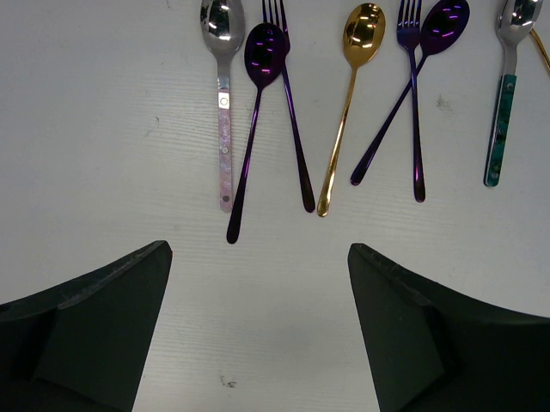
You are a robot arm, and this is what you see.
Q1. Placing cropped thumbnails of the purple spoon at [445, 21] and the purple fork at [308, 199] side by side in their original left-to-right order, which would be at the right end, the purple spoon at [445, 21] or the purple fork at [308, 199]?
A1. The purple spoon.

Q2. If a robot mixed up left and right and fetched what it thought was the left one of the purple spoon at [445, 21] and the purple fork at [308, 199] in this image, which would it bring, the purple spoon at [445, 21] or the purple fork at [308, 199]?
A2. The purple spoon.

